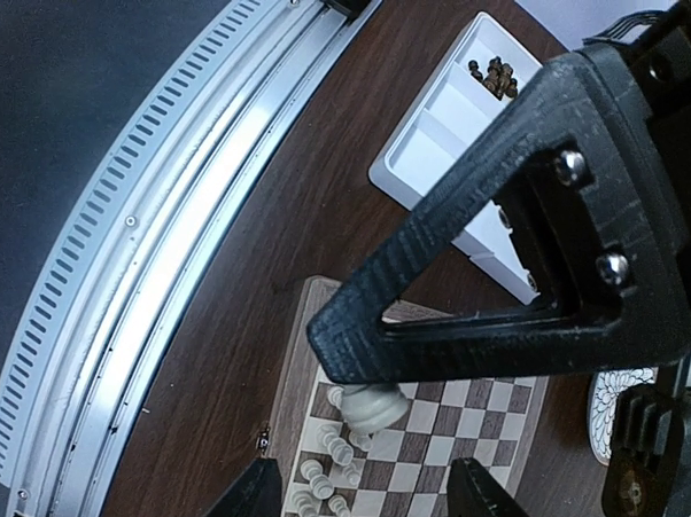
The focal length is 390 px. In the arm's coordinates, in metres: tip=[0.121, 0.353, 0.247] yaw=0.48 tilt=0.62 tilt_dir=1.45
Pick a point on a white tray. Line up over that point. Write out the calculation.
White tray: pixel (452, 109)
Spot straight below the gripper: (257, 363)
Gap right in the image ≈ 0.200 m
Gap up in the image ≈ 0.257 m
Image right, in the arm's axes = (cos(yaw), sin(yaw)) = (cos(0.48), sin(0.48)) = (0.887, 0.462)
Image up, in the arm's axes = (-sin(yaw), cos(yaw)) = (-0.462, 0.887)
Move = gap right × image right + gap up × image up = 0.200 × (0.887, 0.462) + 0.257 × (-0.462, 0.887) = (0.059, 0.320) m
New position = tip + move = (0.121, 0.353) + (0.059, 0.320) = (0.180, 0.673) m
Length of the move = √(0.059² + 0.320²) = 0.325 m
Lined up before the move (within 0.02 m)? 0.325 ≥ 0.02, so no
